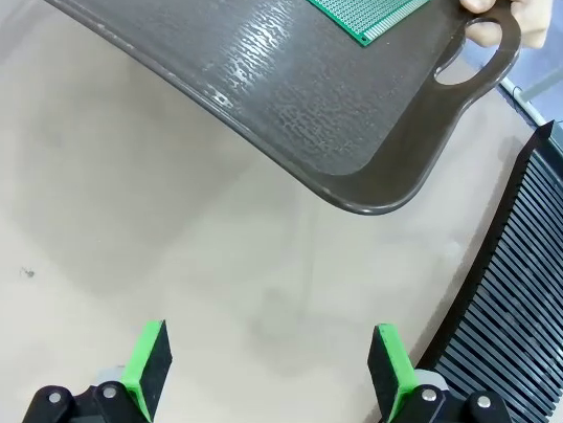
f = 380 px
How far do you reckon point 155,178 is from point 244,396? Answer in metres. No need to be exact. Number only.
0.17
Say the depth of point 189,366. Answer in metres. No need to be exact. Number only.
0.24
What's the distance to point 244,396 from the camera position? Answer in metres. No need to be exact. Number only.
0.24
Depth comparison between point 482,217 and point 77,71: which is farther?
point 482,217
Compute the depth of point 26,309 in camera coordinates. Answer in metres. No need to be exact. Number only.
0.22
How far away from the viewer does point 521,323 sit? Answer in metres. No need to be exact. Number only.
0.28
